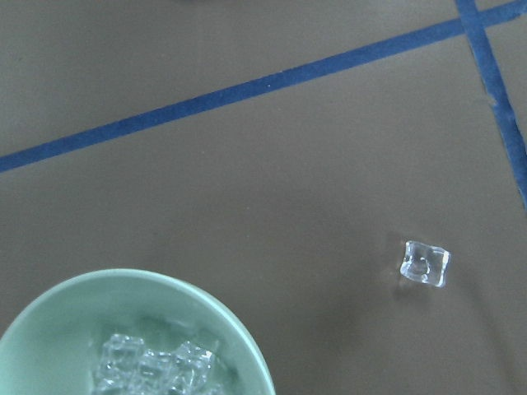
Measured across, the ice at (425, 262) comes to 21 mm.
